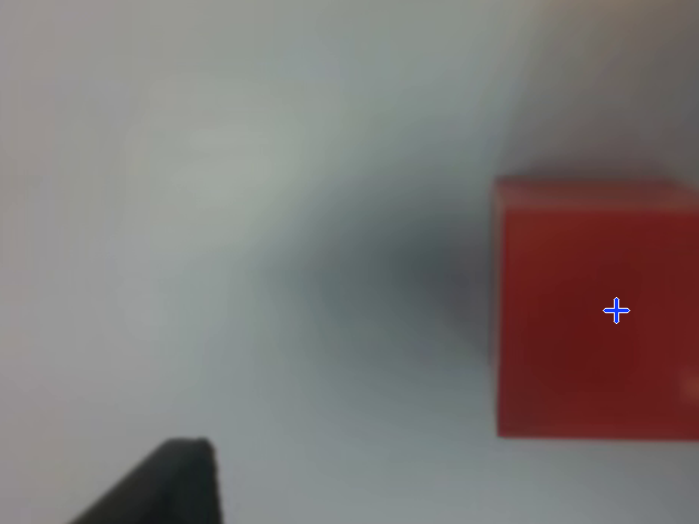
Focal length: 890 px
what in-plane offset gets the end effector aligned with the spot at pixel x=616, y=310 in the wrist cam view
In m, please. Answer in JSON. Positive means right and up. {"right_m": 0.025, "up_m": 0.011}
